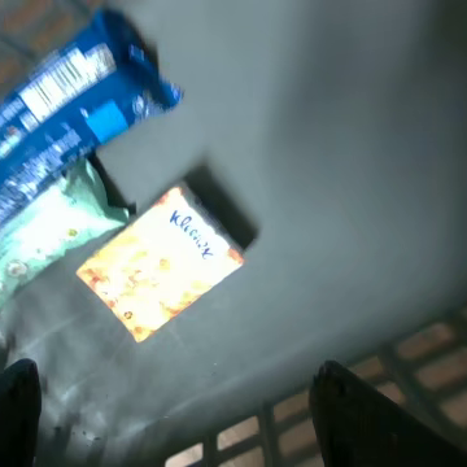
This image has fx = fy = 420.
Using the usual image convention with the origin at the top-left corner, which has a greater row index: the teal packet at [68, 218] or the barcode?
the teal packet
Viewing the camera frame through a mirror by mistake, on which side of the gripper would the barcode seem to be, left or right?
right
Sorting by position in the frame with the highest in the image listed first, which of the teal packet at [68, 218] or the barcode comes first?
the barcode
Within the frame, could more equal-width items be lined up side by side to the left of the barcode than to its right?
no
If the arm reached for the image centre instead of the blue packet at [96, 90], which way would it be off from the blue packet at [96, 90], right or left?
right
